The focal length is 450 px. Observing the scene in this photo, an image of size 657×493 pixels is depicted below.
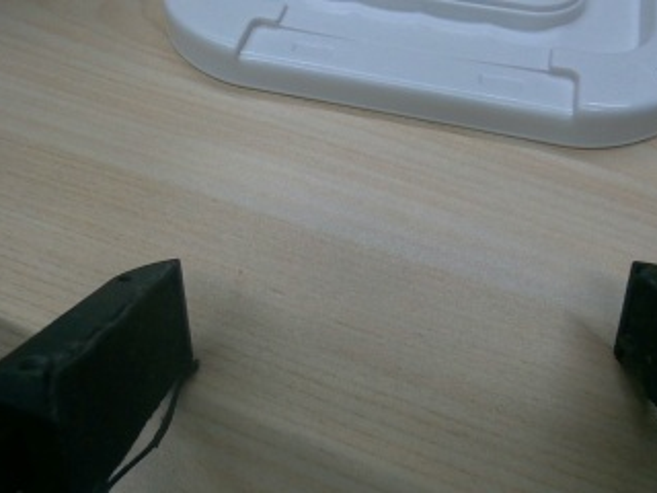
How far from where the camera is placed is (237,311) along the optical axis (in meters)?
0.104

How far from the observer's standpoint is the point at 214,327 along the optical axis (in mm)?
103

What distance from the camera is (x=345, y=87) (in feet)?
0.411

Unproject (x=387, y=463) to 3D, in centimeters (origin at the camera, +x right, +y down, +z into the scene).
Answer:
(1.2, 4.3, 8.7)

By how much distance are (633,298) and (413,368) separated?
0.044 metres

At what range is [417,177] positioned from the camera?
0.117 meters

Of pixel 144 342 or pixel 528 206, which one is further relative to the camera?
pixel 528 206

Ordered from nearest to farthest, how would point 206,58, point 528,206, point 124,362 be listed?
1. point 124,362
2. point 528,206
3. point 206,58

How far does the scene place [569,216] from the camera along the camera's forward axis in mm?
109

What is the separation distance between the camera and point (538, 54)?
12.4cm

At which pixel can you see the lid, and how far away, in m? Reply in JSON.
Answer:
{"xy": [442, 70], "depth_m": 0.121}

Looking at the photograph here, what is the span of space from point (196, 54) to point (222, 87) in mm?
12

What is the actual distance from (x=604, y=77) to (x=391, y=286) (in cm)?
8.2

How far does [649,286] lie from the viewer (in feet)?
0.237

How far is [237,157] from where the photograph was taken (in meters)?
0.124

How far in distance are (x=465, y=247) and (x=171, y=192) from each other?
0.253 feet

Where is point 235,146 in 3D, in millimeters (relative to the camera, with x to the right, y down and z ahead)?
(-26, -28, 126)

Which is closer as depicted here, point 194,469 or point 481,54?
point 194,469
